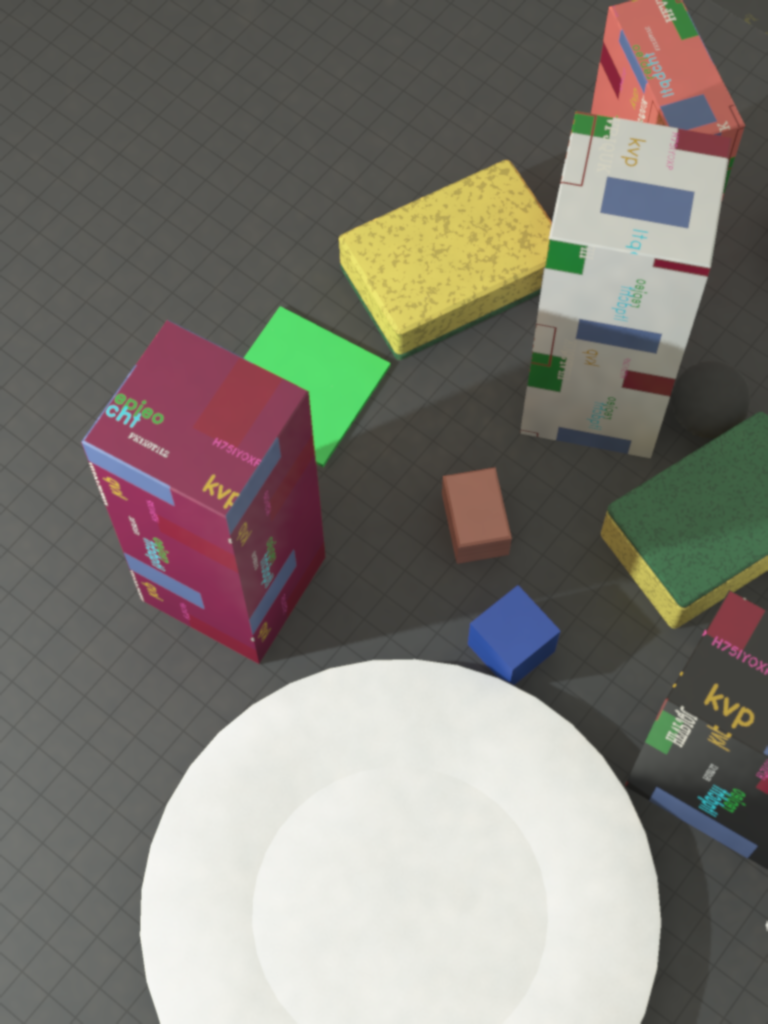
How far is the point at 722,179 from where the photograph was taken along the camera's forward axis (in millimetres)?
800

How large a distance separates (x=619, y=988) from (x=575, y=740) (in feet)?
0.407

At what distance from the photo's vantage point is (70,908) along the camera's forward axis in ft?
2.855

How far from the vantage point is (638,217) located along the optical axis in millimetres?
792

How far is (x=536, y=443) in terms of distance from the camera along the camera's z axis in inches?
38.23

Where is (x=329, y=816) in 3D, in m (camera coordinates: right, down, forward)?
(-0.028, 0.155, 0.884)

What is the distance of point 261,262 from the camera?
101.9cm

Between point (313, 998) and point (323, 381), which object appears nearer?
point (313, 998)

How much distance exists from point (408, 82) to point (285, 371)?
0.214m

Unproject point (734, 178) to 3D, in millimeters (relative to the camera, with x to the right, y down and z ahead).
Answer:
(209, -199, 1040)

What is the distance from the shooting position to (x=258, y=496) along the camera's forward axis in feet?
2.526

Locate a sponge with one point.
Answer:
(449, 259)

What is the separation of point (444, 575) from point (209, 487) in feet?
0.743

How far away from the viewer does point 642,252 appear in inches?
30.89

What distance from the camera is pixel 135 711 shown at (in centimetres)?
91.1

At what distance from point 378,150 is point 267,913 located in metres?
0.460

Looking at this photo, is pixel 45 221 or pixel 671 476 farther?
pixel 45 221

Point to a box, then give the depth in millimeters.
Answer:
(212,488), 746 millimeters

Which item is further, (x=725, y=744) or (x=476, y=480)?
(x=476, y=480)
